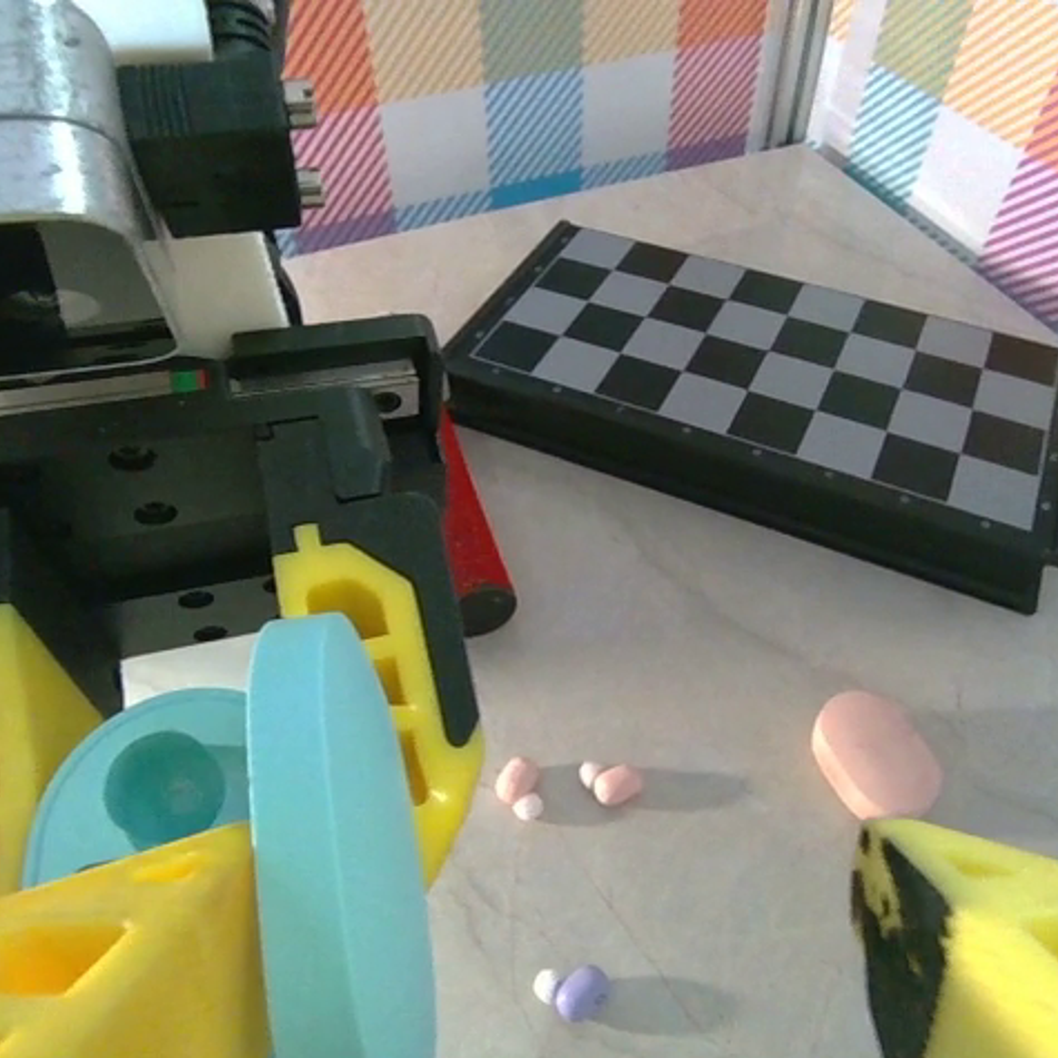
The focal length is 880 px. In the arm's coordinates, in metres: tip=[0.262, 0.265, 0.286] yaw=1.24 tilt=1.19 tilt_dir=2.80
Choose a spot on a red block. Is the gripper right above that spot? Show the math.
Red block: pixel (473, 535)
Going straight down, the gripper lands: below the picture
Gap right in the picture ≈ -0.038 m
Gap up in the picture ≈ 0.260 m
Picture right, in the arm's axes = (cos(yaw), sin(yaw)) = (cos(1.24), sin(1.24)) = (0.325, 0.946)
Picture up, in the arm's axes = (-sin(yaw), cos(yaw)) = (-0.946, 0.325)
Move = gap right × picture right + gap up × picture up = -0.038 × (0.325, 0.946) + 0.260 × (-0.946, 0.325) = (-0.258, 0.049) m
Goal = tip + move = (0.262, 0.265) + (-0.258, 0.049) = (0.004, 0.314) m
Distance to move = √((-0.258)² + 0.049²) = 0.263 m
Lined up (within 0.02 m)? 0.263 ≥ 0.02, so no
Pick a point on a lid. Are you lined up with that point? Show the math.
Lid: pixel (337, 849)
Going straight down, the gripper lands: below the picture
Gap right in the picture ≈ -0.022 m
Gap up in the picture ≈ -0.002 m
Picture right, in the arm's axes = (cos(yaw), sin(yaw)) = (cos(1.24), sin(1.24)) = (0.325, 0.946)
Picture up, in the arm's axes = (-sin(yaw), cos(yaw)) = (-0.946, 0.325)
Move = gap right × picture right + gap up × picture up = -0.022 × (0.325, 0.946) + (-0.002) × (-0.946, 0.325) = (-0.005, -0.021) m
Goal = tip + move = (0.262, 0.265) + (-0.005, -0.021) = (0.257, 0.244) m
Distance to move = √((-0.005)² + (-0.021)²) = 0.022 m
Lined up (within 0.02 m)? 0.022 ≥ 0.02, so no
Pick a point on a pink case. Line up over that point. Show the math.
Pink case: pixel (876, 753)
Going straight down, the gripper lands: below the picture
Gap right in the picture ≈ 0.140 m
Gap up in the picture ≈ 0.144 m
Picture right, in the arm's axes = (cos(yaw), sin(yaw)) = (cos(1.24), sin(1.24)) = (0.325, 0.946)
Picture up, in the arm's axes = (-sin(yaw), cos(yaw)) = (-0.946, 0.325)
Move = gap right × picture right + gap up × picture up = 0.140 × (0.325, 0.946) + 0.144 × (-0.946, 0.325) = (-0.091, 0.179) m
Goal = tip + move = (0.262, 0.265) + (-0.091, 0.179) = (0.171, 0.444) m
Distance to move = √((-0.091)² + 0.179²) = 0.201 m
Already lined up (within 0.02 m)? 0.201 ≥ 0.02, so no
